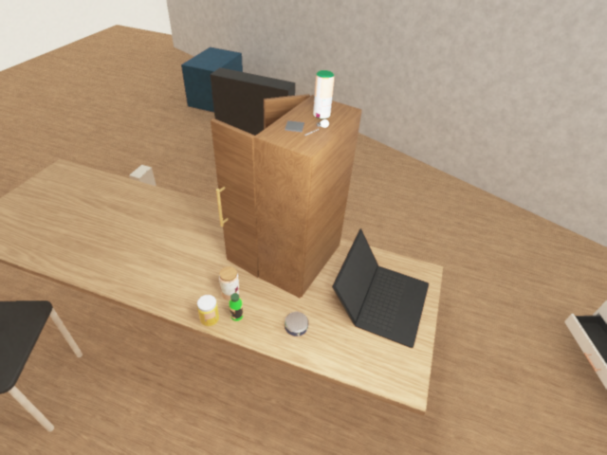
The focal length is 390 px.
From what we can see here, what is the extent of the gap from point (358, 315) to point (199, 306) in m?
0.556

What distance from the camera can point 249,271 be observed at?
1.549 m

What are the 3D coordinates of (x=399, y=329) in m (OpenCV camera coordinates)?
(0.341, 0.361, 1.396)

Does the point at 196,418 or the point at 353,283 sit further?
the point at 196,418

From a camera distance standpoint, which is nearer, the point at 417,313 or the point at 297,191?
the point at 297,191

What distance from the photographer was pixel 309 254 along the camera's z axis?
137.1 cm

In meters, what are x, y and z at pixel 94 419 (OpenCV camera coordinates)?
(-1.015, 0.933, 1.915)

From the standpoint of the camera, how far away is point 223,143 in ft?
3.963

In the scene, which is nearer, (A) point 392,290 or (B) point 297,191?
(B) point 297,191

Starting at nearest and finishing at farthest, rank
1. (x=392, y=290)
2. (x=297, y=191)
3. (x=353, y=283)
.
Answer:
(x=297, y=191), (x=353, y=283), (x=392, y=290)

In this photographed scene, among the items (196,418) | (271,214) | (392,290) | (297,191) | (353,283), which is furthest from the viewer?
(196,418)

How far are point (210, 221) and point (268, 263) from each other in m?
0.459

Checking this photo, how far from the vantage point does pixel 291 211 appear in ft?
4.022

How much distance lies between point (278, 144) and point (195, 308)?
69.7cm

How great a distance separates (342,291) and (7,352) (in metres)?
1.447

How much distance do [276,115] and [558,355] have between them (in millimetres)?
2171

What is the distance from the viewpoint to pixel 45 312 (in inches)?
71.23

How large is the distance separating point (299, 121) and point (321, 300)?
0.664 metres

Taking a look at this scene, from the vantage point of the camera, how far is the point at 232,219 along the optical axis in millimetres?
1412

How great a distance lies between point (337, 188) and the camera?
4.461 feet

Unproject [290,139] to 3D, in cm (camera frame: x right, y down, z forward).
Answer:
(-3.6, -25.0, 112.3)

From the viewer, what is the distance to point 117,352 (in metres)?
2.176

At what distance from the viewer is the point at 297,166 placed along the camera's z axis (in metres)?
1.104
